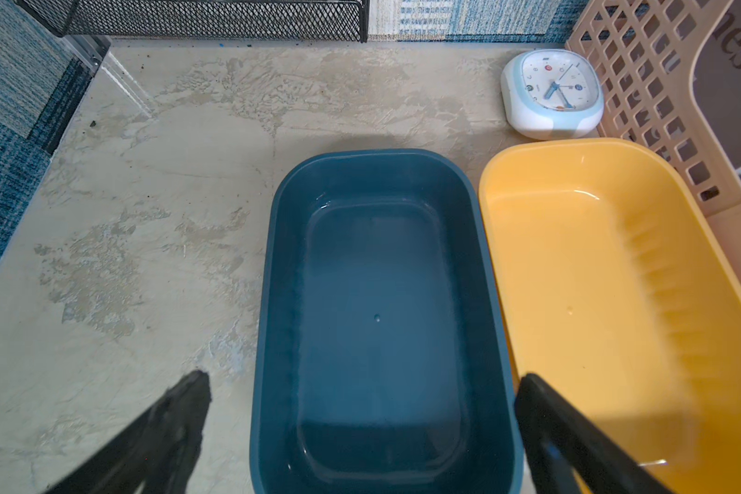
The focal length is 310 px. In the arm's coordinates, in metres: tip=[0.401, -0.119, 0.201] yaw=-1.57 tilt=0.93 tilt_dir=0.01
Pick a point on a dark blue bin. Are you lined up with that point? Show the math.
Dark blue bin: pixel (383, 409)
Spot straight below the gripper: (373, 380)
Error right in the picture ≈ 0.007 m
Error up in the picture ≈ -0.019 m
Picture right, in the arm's axes = (cos(yaw), sin(yaw)) = (cos(-1.57), sin(-1.57)) = (0.001, -1.000)
Picture up, in the arm's axes = (-sin(yaw), cos(yaw)) = (1.000, 0.001)
Move = error right × picture right + error up × picture up = 0.007 × (0.001, -1.000) + (-0.019) × (1.000, 0.001) = (-0.019, -0.007) m
Target = tip + move = (0.401, -0.119) + (-0.019, -0.007) = (0.382, -0.126) m
Length of the move = √((-0.019)² + (-0.007)²) = 0.02025 m
Lined up (within 0.02 m)? 0.02025 ≥ 0.02, so no
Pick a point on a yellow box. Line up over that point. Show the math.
Yellow box: pixel (633, 324)
Spot straight below the gripper: (373, 380)
Error right in the picture ≈ 0.218 m
Error up in the picture ≈ 0.038 m
Picture right, in the arm's axes = (cos(yaw), sin(yaw)) = (cos(-1.57), sin(-1.57)) = (0.001, -1.000)
Picture up, in the arm's axes = (-sin(yaw), cos(yaw)) = (1.000, 0.001)
Move = error right × picture right + error up × picture up = 0.218 × (0.001, -1.000) + 0.038 × (1.000, 0.001) = (0.038, -0.218) m
Target = tip + move = (0.401, -0.119) + (0.038, -0.218) = (0.439, -0.337) m
Length of the move = √(0.038² + (-0.218)²) = 0.221 m
Lined up already (within 0.02 m)? 0.221 ≥ 0.02, so no
